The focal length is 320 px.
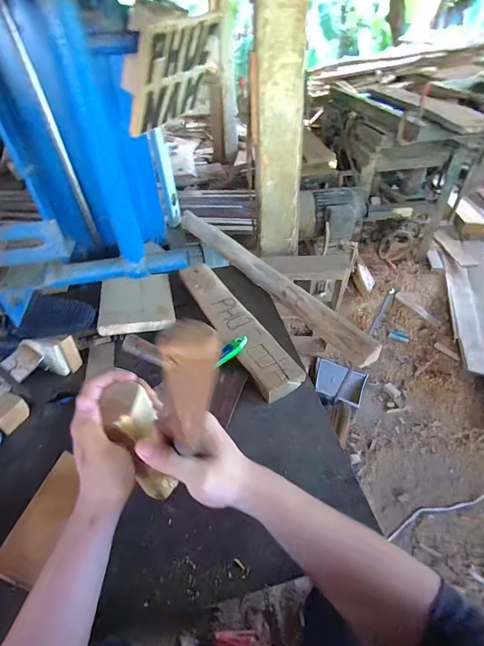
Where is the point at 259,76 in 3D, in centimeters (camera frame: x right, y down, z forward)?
(5.2, -72.6, 95.6)

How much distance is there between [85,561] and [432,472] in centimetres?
128.3

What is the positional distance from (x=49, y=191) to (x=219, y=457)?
32.90 inches

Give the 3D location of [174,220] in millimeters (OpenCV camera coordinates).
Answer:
(-206, -311, 989)

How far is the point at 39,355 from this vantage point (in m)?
0.561

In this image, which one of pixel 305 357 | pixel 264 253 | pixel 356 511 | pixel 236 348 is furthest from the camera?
pixel 305 357

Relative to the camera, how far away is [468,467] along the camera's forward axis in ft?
3.933

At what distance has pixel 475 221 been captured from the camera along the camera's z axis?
6.594ft

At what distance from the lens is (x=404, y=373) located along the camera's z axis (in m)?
1.523

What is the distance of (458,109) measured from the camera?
1757 mm

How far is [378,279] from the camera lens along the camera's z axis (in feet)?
6.649

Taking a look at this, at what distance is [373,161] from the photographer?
1.568m

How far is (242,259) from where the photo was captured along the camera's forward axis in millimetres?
797

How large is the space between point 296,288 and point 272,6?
0.788 metres

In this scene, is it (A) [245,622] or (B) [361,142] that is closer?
(A) [245,622]

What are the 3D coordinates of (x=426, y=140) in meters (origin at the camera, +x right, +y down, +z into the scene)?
(0.973, -0.962, 1.712)

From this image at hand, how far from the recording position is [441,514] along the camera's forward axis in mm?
1092

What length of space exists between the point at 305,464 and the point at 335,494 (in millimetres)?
52

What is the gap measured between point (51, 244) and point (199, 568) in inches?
16.86

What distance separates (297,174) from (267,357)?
0.848m

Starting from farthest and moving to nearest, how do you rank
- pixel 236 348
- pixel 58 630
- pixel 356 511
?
pixel 236 348 → pixel 356 511 → pixel 58 630

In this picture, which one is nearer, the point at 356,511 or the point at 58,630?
the point at 58,630

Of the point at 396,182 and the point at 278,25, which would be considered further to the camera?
the point at 396,182
